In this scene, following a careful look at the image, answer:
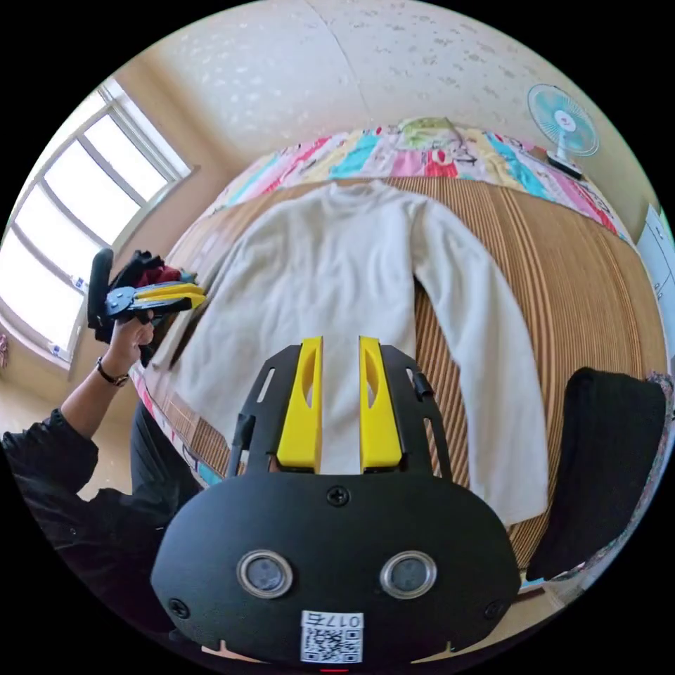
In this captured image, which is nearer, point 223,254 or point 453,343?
point 453,343

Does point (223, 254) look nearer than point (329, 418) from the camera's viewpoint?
No

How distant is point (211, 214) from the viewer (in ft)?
2.647

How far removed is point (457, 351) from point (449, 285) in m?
0.092

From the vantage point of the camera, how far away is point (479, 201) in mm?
315

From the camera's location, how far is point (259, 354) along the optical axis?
299 millimetres

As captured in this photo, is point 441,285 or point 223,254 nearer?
point 441,285

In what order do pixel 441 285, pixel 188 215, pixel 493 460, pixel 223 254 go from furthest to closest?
pixel 188 215 → pixel 223 254 → pixel 441 285 → pixel 493 460

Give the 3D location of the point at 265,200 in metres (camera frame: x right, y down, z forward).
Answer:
(-0.268, -0.530, 0.594)

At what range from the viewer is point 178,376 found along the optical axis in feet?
1.176

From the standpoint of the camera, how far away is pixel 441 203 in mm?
338

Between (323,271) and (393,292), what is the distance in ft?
0.419

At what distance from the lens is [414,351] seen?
237mm

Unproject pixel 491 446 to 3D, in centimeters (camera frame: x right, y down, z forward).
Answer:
(18.0, 12.0, 16.8)

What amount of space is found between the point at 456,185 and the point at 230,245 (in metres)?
0.676

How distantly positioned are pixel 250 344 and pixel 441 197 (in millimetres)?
515

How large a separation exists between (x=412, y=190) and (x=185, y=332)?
669 mm

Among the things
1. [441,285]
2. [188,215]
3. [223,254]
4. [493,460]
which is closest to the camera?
[493,460]

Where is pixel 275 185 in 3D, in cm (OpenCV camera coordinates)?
(-25.8, -65.4, 64.5)

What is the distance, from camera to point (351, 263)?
0.310 metres

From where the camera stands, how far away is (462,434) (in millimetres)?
189

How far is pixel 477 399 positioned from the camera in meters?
0.191

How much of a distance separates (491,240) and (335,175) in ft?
1.768
